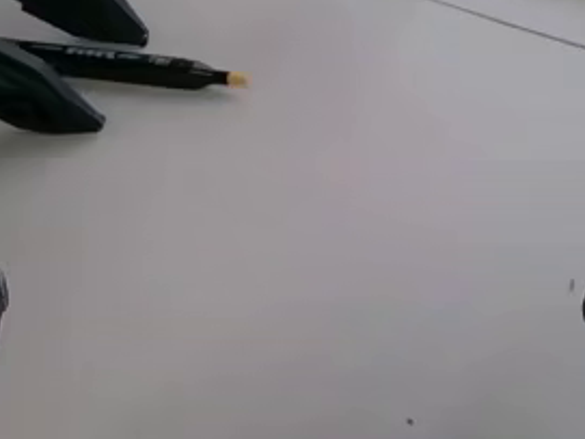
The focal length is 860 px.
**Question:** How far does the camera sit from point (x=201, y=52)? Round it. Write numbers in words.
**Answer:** Thirty-three centimetres

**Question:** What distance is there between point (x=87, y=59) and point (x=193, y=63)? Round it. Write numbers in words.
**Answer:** Four centimetres

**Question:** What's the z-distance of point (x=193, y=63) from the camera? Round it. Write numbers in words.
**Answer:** Thirty centimetres

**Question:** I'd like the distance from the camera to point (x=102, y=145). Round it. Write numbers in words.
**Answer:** Twenty-nine centimetres

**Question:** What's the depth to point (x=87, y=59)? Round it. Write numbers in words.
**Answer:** Thirty-one centimetres

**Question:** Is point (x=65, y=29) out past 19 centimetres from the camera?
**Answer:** Yep

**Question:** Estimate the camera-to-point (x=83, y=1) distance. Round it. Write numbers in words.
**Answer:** Thirty-two centimetres

